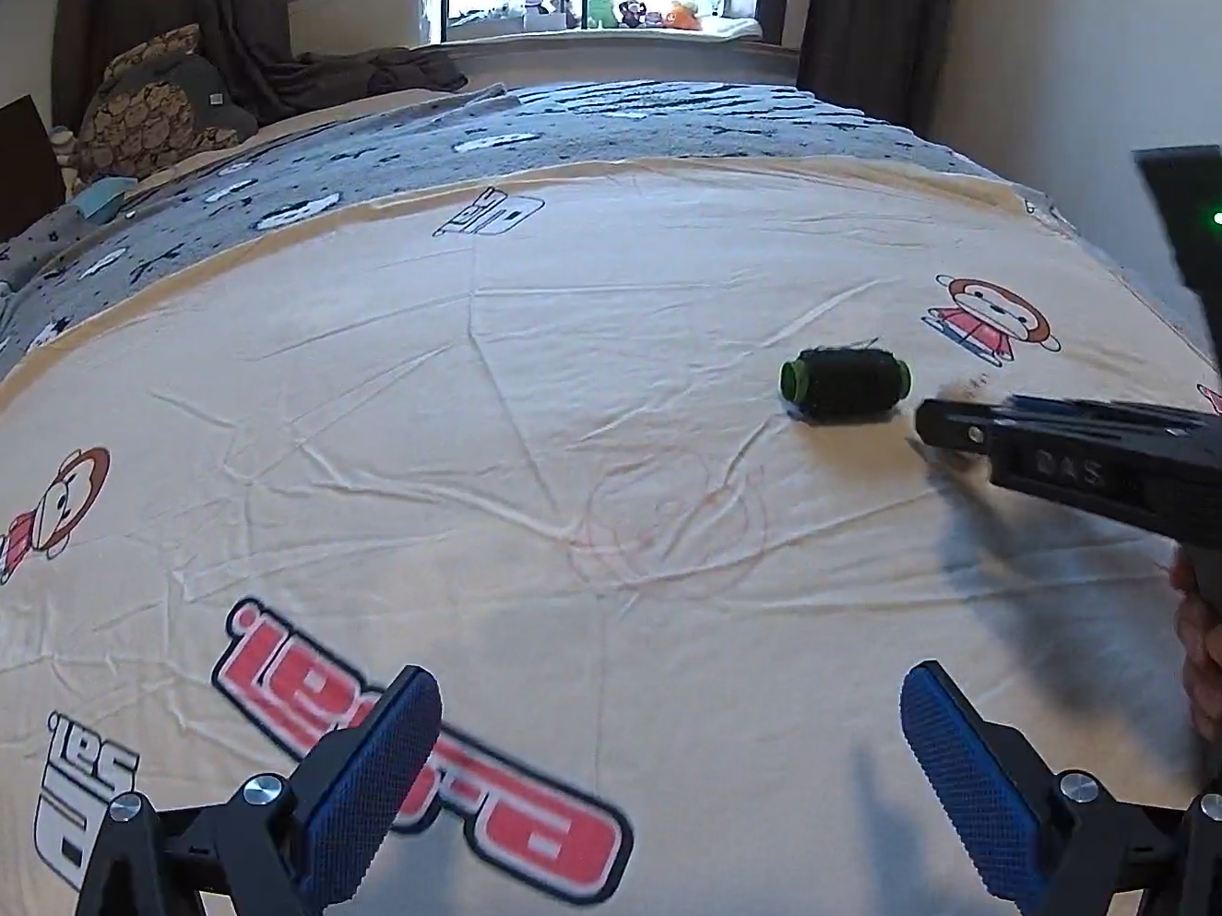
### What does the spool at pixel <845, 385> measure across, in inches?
Approximately 1.2 in

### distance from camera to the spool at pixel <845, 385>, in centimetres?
Approximately 21.5 cm

